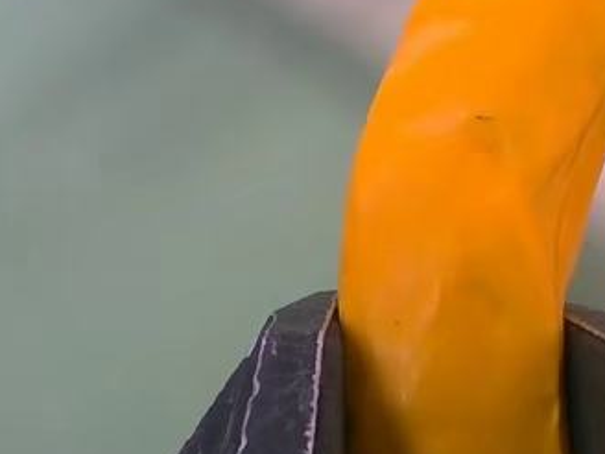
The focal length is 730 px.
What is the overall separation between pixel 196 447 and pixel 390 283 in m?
0.03

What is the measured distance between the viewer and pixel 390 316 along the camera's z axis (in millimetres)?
76

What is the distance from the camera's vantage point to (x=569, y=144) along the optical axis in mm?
83

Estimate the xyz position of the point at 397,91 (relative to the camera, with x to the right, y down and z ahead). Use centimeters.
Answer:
(1.1, -1.6, 8.6)

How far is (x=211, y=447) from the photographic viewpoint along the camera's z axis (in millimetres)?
65

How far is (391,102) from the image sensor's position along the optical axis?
8.6 centimetres

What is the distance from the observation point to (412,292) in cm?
7.5

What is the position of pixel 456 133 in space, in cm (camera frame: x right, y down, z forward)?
(1.7, -1.0, 8.0)

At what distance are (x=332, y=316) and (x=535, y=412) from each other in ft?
0.08

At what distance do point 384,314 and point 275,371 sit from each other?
1.4cm

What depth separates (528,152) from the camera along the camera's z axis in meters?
0.08

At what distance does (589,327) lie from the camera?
77 mm

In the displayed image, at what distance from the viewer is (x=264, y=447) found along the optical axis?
2.49 inches

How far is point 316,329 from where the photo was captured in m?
0.08

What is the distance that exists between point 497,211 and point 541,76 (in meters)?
0.02

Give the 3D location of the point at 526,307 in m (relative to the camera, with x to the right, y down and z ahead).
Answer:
(0.024, 0.008, 0.075)
